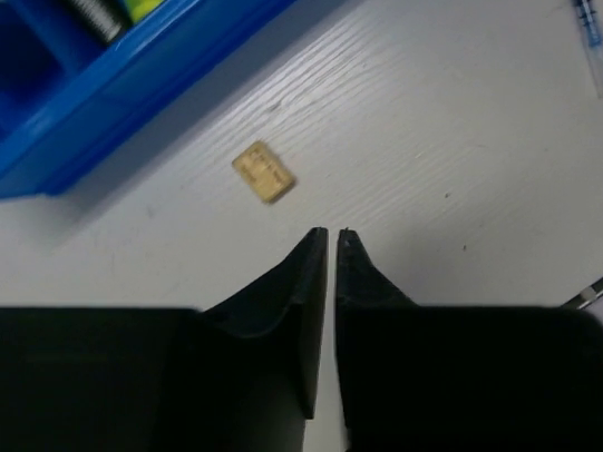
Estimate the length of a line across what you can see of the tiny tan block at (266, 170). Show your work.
Real size ~ 2.4 cm
Edges: (249, 185), (279, 159)
Size in pixels = sqrt((279 - 249)**2 + (185 - 159)**2) = 40 px
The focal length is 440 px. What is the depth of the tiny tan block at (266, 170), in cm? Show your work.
Distance from the camera = focal length * real size / size in pixels = 440 * 2.4 / 40 = 26.4 cm
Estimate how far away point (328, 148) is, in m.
0.273
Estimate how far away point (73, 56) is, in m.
0.220
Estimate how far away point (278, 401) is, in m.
0.061
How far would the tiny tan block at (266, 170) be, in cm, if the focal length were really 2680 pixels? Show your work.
Distance from the camera = focal length * real size / size in pixels = 2680 * 2.4 / 40 = 160.8 cm
